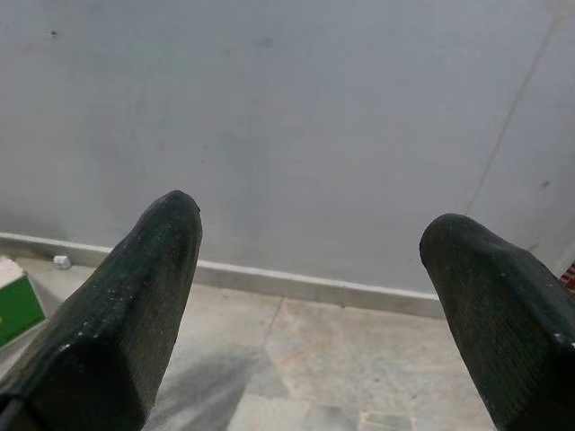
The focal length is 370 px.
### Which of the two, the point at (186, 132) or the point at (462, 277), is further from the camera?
the point at (186, 132)

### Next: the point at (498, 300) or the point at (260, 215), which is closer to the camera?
the point at (498, 300)

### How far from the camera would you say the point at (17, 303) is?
around 87 cm

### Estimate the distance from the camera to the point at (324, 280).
around 104 cm

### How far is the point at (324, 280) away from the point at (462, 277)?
around 97 cm

